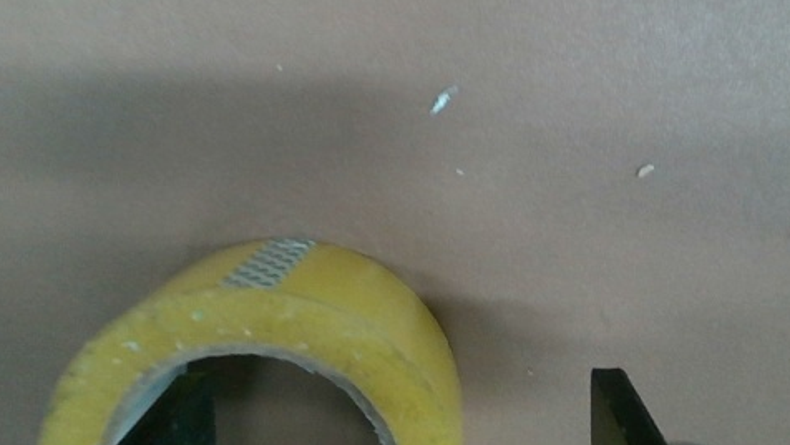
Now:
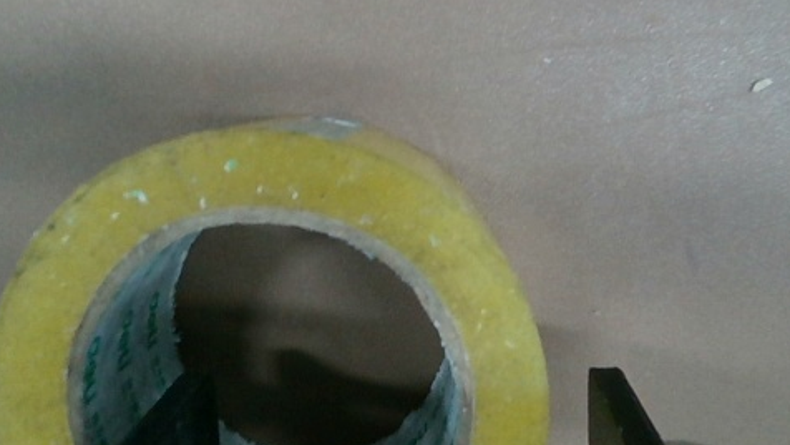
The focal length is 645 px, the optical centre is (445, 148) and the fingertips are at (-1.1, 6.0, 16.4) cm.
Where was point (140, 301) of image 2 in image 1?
[143, 411]
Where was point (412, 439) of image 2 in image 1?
out of view
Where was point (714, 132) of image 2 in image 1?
[609, 212]
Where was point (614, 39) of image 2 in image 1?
[515, 146]
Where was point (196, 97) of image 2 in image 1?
[180, 233]
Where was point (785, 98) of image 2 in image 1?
[667, 178]
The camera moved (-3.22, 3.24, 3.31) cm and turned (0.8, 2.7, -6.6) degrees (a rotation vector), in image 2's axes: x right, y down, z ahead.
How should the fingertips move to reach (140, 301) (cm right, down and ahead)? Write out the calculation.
Same point in image 1: (143, 411)
Lens distortion: small
Corrected for the turn = (143, 411) rotated by (-0.8, -2.7, 6.6) degrees = (73, 389)
Disparity in y = 389 - 301 = 88 px
Pixels from centre = 389 - 148 = 241 px
Depth = (focal length · move down - pixels from centre · move ahead) / disparity = (645 · 3.24 - 241 · 3.31) / 88 = (2089.8 - 797.71) / 88 = 1292.09 / 88 = 14.7 cm
Right of the camera = (x - centre x) · depth / focal length = (140 - 445) · 14.7 / 645 = -7.0 cm
Down from the camera = (y - centre y) · depth / focal length = (301 - 148) · 14.7 / 645 = 3.5 cm
From the fingertips = (right, down, depth) - fingertips = (-7.0, 3.5, 14.7) - (-1.1, 6.0, 16.4) = (-5.9, -2.5, -1.7) cm
Between the fingers? no
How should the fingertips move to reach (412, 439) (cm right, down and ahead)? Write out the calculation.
Same point in image 1: out of view, so can't triangulate
Depth ≈ 16.3 cm
Right of the camera = (x - centre x) · depth / focal length = (412 - 445) · 16.3 / 645 = -0.8 cm
Down from the camera = (y - centre y) · depth / focal length = (439 - 148) · 16.3 / 645 = 7.4 cm
From the fingertips = (right, down, depth) - fingertips = (-0.8, 7.4, 16.3) - (-1.1, 6.0, 16.4) = (0.3, 1.4, -0.1) cm
Between the fingers? maybe
